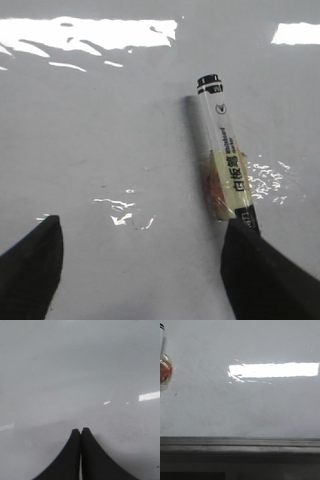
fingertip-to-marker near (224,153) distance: 9.9 cm
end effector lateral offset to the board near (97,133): Left: 2.7 cm
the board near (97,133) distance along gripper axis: 9.3 cm
